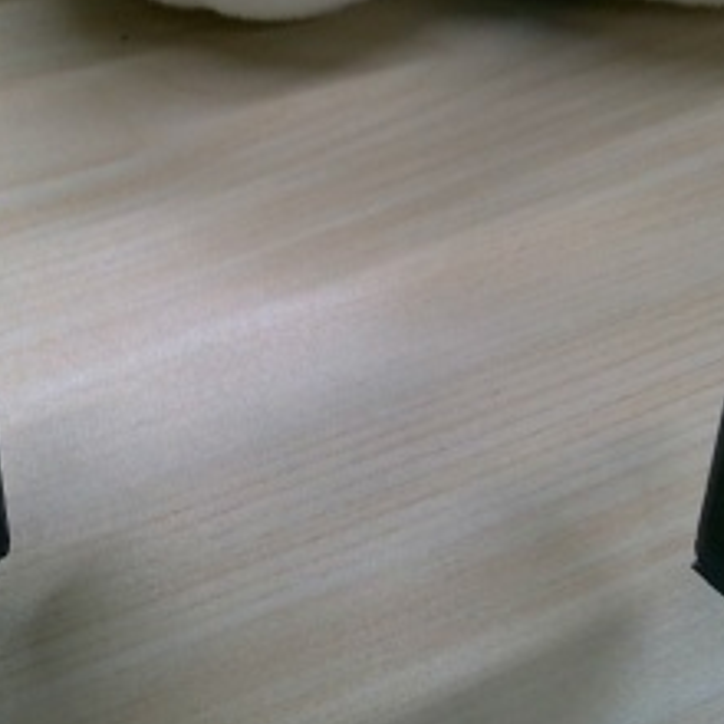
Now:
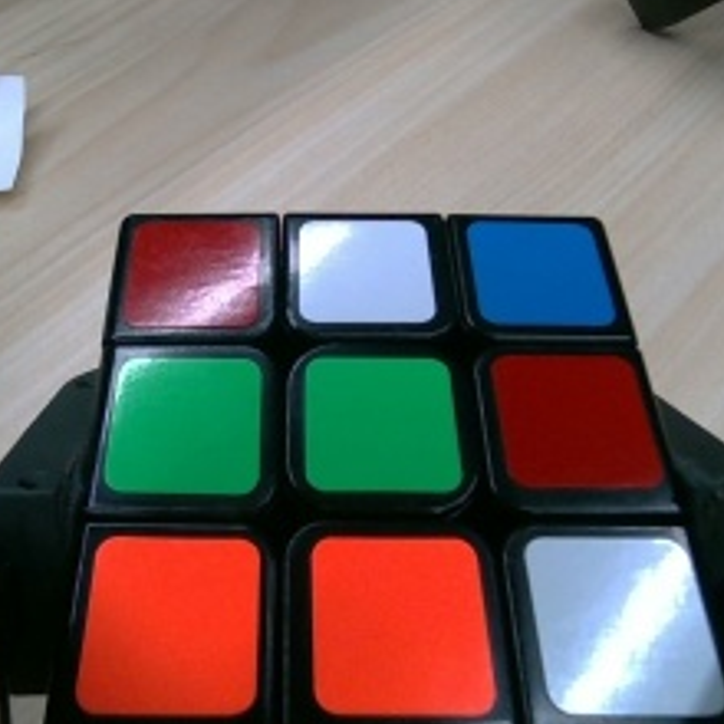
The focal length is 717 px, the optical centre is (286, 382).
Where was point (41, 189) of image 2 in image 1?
out of view
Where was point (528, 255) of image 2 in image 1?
out of view
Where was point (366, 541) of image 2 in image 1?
out of view
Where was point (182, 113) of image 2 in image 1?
out of view
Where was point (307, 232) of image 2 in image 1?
out of view
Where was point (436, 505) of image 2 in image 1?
moved
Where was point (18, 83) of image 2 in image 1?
out of view
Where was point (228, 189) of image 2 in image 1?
out of view
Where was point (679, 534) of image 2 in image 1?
out of view
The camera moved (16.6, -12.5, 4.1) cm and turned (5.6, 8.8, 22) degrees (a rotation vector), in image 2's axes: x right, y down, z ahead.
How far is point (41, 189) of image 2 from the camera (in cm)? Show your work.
In image 1: out of view, so can't triangulate
Depth by eye ≈ 18.9 cm
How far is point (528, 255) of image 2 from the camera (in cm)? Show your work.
In image 1: out of view, so can't triangulate
Depth by eye ≈ 7.3 cm
